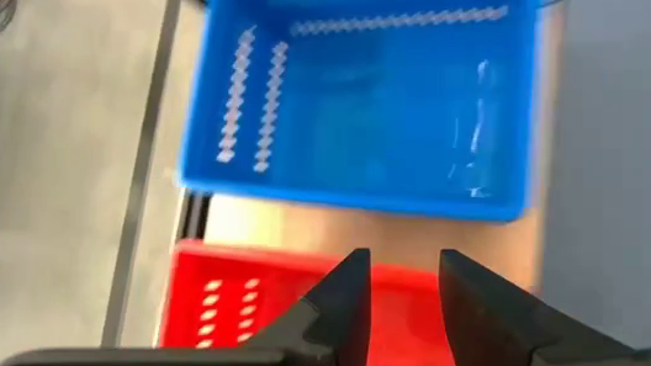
Query: After going 24 centimetres forward, am I still short of the blue basket at 361,107? Answer yes or no.
Result: No.
Query: The blue basket at 361,107, relative to the gripper: left side or right side?
Result: Left.
Query: In the wrist camera, up or down from the end effector centerline, how far is the orange basket at 236,286? No need to be exact. Don't use digits.
Result: Down seven centimetres.
Query: Does the TCP fall short of the orange basket at 236,286 after 20 centimetres along its heading? Answer yes or no.
Result: No.
Query: Which direction and how far sideways to align the fingertips with the orange basket at 236,286? No need to be exact. Don't use digits.
Result: Left nine centimetres.
